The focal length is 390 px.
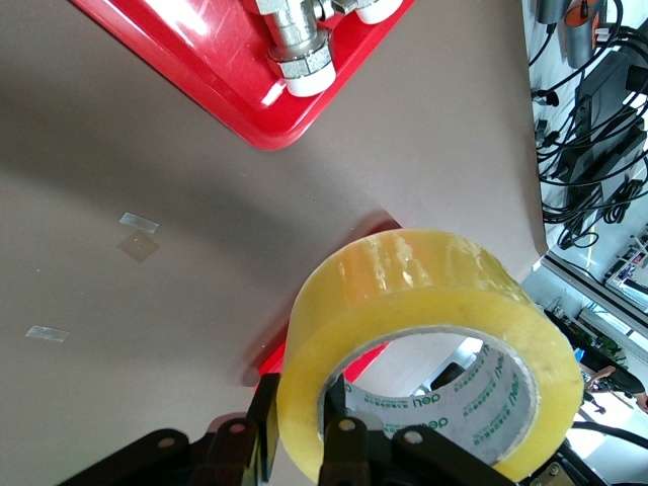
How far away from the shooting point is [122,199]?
12.32 inches

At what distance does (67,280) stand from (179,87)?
0.191 m

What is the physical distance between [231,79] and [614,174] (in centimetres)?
83.8

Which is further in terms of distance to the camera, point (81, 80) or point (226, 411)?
point (226, 411)

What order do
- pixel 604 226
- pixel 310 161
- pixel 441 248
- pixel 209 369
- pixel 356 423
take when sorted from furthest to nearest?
1. pixel 604 226
2. pixel 209 369
3. pixel 310 161
4. pixel 441 248
5. pixel 356 423

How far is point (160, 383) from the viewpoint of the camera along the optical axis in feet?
1.577

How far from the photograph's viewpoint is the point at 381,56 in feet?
1.230

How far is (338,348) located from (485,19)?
445mm

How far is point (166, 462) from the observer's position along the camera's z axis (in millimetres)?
103

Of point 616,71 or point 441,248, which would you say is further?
point 616,71

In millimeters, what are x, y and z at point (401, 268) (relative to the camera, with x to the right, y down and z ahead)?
(25, 7, 130)

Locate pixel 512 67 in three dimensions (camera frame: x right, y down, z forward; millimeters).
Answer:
(242, -235, 508)

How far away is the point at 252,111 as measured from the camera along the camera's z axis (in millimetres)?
316

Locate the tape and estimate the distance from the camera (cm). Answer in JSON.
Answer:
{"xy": [425, 304], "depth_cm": 12.0}

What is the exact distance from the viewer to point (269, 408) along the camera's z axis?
13.5cm

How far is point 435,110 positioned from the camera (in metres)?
0.470

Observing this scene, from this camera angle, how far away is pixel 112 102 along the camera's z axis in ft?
0.880

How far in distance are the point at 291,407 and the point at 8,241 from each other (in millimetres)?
269
